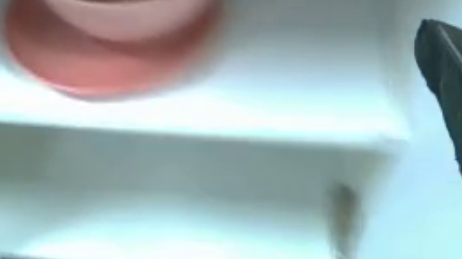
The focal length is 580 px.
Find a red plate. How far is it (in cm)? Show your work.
Position in the image: (90, 67)
Opposite edges: (6, 35), (199, 54)
Span in the image = √((199 − 6)² + (54 − 35)²) = 194 px
True span ≈ 15.5 cm
Depth = focal length × true span ÷ span in the image = 580 × 15.5 ÷ 194 = 46.3 cm
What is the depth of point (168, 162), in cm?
70.8
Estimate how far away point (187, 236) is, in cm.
64.9
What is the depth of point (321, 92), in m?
0.411
